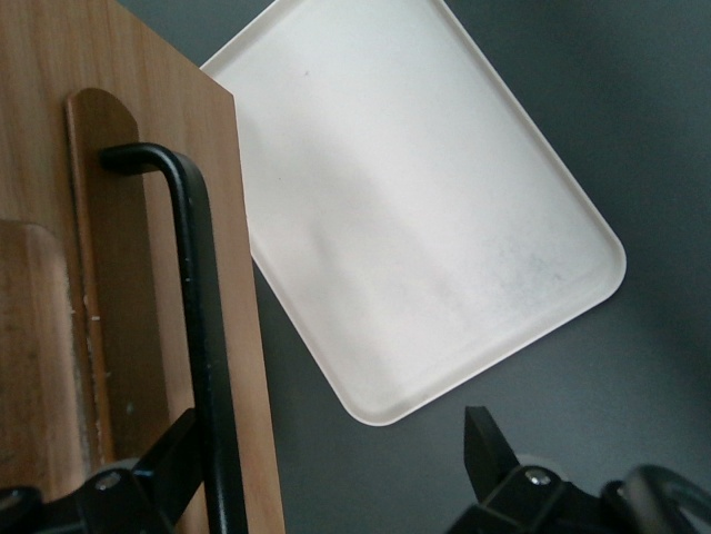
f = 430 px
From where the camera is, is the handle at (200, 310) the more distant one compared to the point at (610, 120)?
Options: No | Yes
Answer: No
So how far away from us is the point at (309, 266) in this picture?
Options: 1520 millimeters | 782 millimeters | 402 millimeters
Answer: 402 millimeters
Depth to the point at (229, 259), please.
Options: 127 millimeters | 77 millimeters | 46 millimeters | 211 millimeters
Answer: 211 millimeters
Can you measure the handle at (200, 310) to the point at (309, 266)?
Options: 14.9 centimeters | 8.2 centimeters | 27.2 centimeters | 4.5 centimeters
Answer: 27.2 centimeters
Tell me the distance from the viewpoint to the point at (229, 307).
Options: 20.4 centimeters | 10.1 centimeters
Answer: 20.4 centimeters
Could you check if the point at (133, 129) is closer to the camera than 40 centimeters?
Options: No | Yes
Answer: Yes
